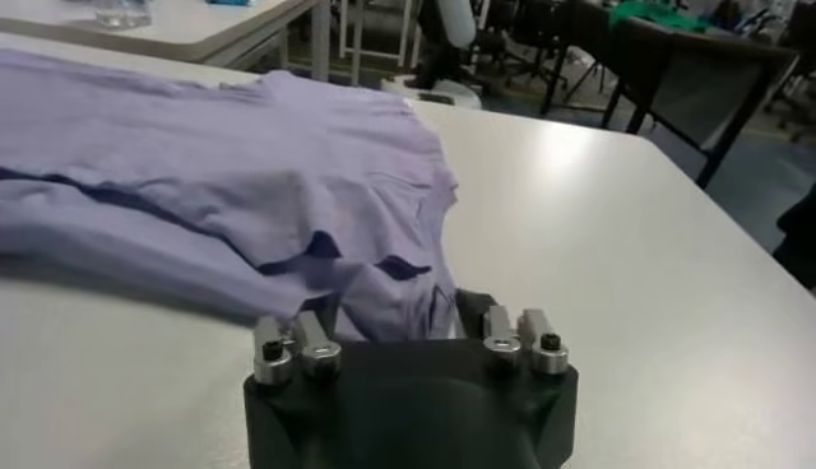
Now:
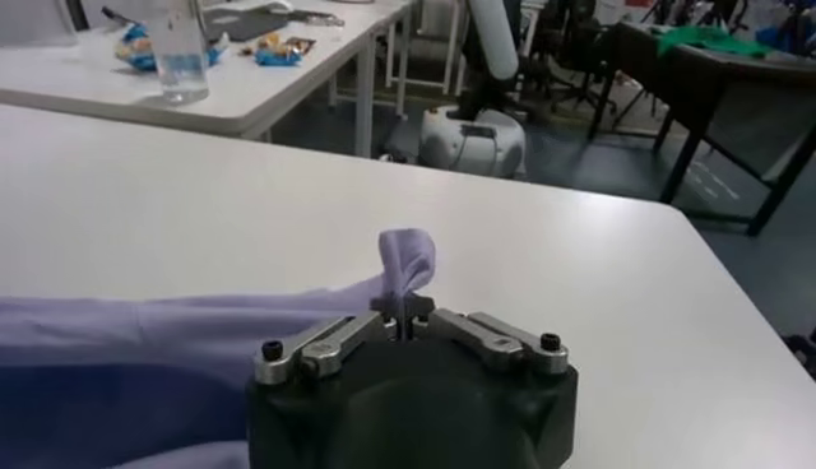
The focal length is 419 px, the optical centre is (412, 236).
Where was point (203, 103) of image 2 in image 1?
[146, 30]
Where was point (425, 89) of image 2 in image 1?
[380, 61]
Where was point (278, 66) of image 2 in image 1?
[230, 5]
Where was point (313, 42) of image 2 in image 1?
out of view
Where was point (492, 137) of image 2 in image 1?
[450, 103]
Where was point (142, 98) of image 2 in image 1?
[71, 20]
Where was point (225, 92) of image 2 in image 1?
[170, 21]
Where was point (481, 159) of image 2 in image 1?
hidden
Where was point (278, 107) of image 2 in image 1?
[232, 45]
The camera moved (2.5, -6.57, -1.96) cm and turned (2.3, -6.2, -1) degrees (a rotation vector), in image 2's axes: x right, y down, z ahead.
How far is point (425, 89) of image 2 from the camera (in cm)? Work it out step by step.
Match in image 1: (380, 61)
Lens distortion: small
Without the rotation = (380, 61) rotated by (-2.3, 6.2, 1) degrees = (428, 81)
Parallax in y = 81 − 89 = -8 px, too small to triangulate
Depth ≈ 351.9 cm
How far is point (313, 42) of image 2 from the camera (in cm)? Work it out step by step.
Match in image 1: out of view, so can't triangulate
Depth ≈ 111.0 cm
